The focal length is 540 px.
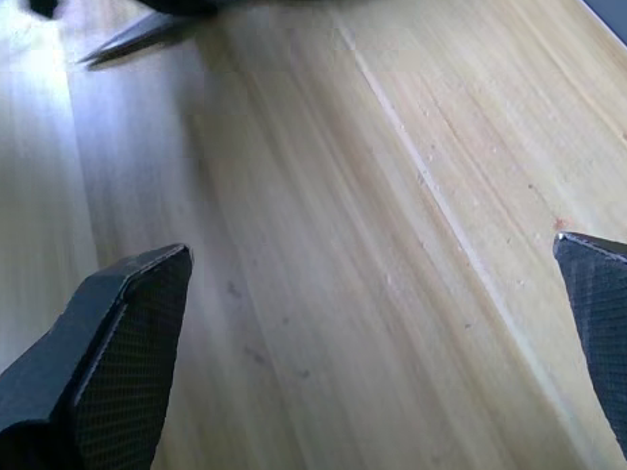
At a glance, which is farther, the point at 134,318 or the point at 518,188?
the point at 518,188

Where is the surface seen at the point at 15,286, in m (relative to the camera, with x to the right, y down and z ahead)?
(-0.129, 0.022, 0.232)

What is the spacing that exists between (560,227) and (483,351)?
5.3 cm

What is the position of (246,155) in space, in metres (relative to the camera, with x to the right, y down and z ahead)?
(-0.029, -0.035, 0.232)

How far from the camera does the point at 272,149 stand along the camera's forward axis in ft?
0.757

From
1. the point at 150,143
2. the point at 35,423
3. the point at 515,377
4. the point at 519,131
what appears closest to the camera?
the point at 35,423

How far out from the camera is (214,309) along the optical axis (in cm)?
20.4

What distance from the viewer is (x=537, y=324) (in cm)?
17.6

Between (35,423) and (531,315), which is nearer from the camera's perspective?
(35,423)

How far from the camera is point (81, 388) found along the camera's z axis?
0.062m

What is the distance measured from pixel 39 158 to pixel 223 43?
0.106m

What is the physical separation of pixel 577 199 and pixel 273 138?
125 mm

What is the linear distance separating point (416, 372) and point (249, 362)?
59mm

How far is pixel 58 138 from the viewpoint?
0.864ft

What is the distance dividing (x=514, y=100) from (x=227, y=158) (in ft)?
0.404

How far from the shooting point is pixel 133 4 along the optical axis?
29.3 centimetres

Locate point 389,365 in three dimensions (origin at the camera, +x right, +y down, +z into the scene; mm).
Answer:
(26, 44, 181)

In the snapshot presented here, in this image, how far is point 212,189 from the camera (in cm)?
22.8

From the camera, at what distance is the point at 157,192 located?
235mm

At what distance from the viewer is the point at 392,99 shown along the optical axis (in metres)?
0.228

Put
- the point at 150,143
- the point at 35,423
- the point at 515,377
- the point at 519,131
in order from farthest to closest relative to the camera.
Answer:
the point at 150,143 > the point at 519,131 > the point at 515,377 > the point at 35,423

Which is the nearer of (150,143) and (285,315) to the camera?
(285,315)

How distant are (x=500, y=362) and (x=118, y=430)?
13.7 cm
